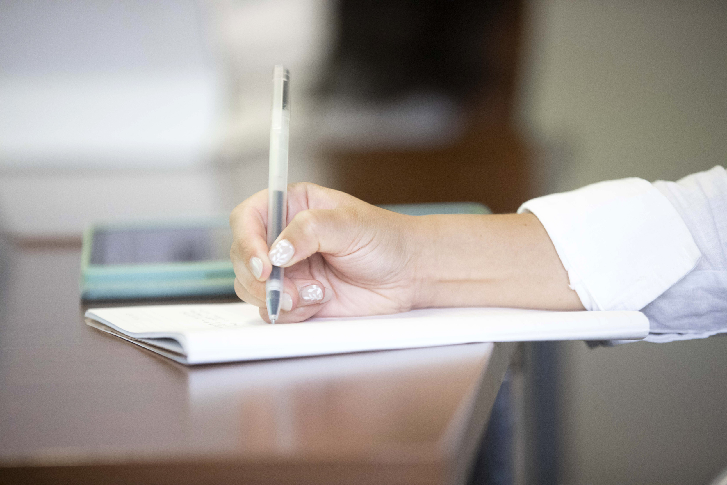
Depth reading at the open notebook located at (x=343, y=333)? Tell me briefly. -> Maybe 37.3 cm.
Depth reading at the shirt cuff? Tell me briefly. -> Maybe 47.0 cm.
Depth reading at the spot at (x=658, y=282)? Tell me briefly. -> Maybe 46.2 cm.
